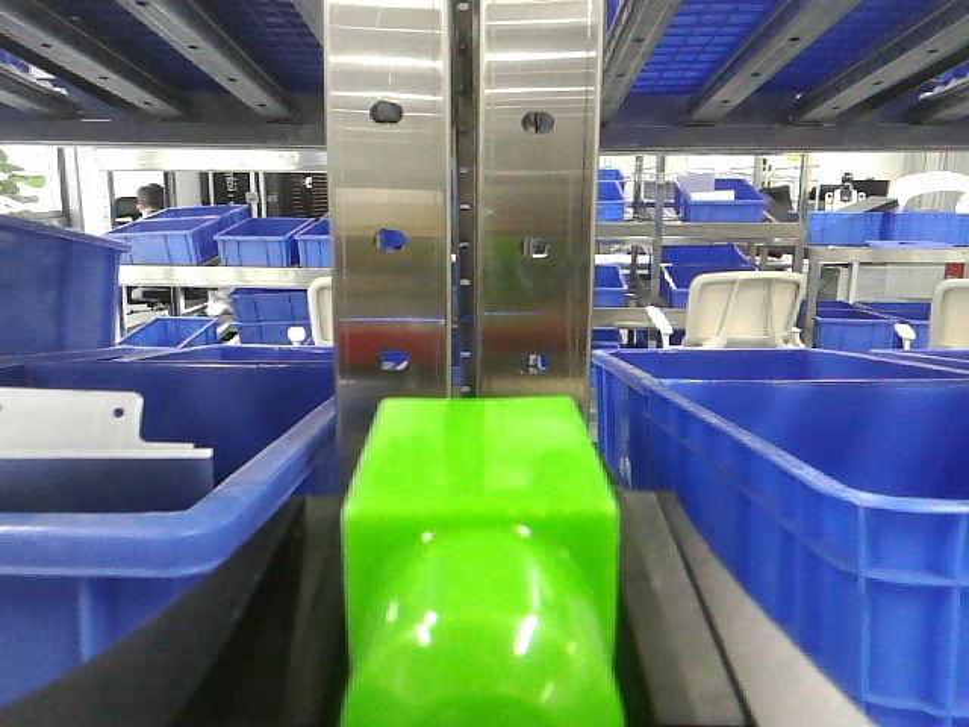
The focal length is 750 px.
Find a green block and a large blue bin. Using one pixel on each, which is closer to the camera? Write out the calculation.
Green block: at (482, 518), depth ≈ 8.9 cm
Large blue bin: at (85, 576), depth ≈ 22.9 cm
Comparison: 8.9 < 22.9
Closer: green block
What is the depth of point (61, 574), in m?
0.23
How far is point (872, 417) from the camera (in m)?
0.65
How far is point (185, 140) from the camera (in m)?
0.94
